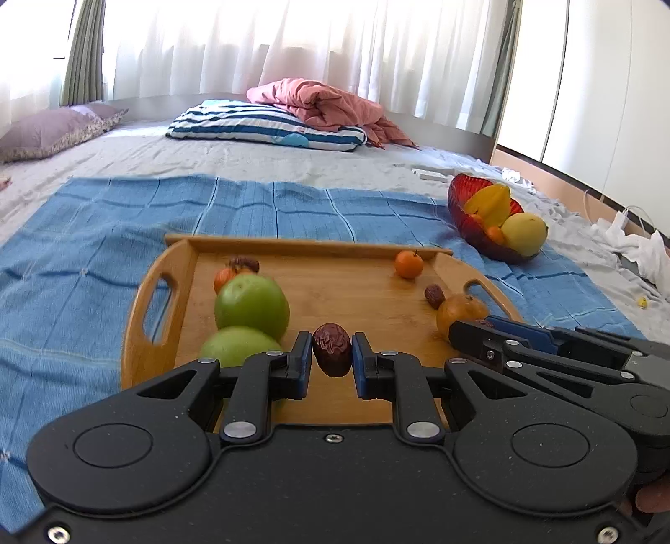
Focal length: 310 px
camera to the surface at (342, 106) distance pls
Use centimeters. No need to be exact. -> 98
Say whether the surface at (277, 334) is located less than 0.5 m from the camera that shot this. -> Yep.
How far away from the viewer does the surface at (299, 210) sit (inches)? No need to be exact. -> 19
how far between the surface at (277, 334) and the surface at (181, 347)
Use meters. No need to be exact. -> 0.08
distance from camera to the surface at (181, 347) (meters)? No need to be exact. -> 0.22
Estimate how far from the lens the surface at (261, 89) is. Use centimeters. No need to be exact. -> 107
